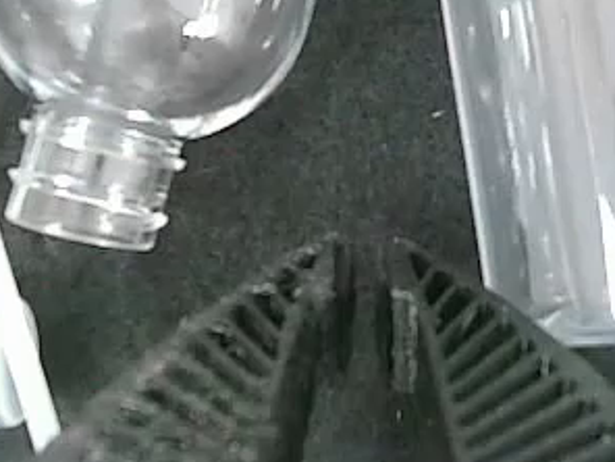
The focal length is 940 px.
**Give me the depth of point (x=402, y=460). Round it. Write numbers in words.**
Fourteen centimetres.

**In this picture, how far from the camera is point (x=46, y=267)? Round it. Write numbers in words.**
Fourteen centimetres.

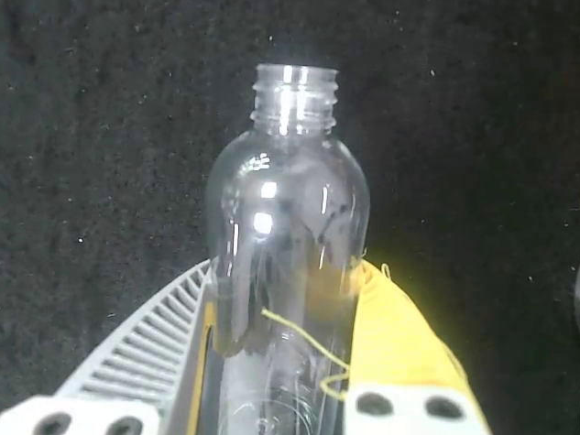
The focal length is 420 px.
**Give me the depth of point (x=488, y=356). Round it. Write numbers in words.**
Fourteen centimetres.

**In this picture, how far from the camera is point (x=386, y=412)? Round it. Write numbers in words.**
Eight centimetres.

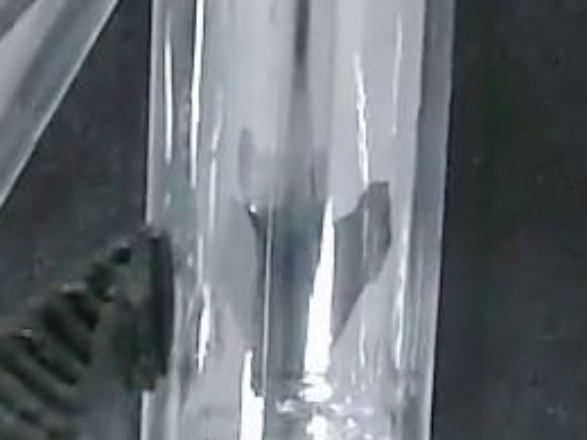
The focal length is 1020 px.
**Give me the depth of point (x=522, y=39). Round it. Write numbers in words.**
Sixteen centimetres.

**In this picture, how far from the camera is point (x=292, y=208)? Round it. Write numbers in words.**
Thirteen centimetres.

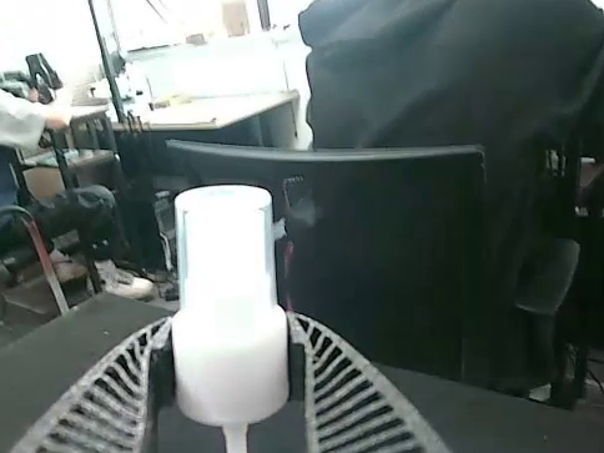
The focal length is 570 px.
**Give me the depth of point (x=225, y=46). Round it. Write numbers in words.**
Two hundred forty-five centimetres.

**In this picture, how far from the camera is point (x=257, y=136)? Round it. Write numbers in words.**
Two hundred nineteen centimetres.

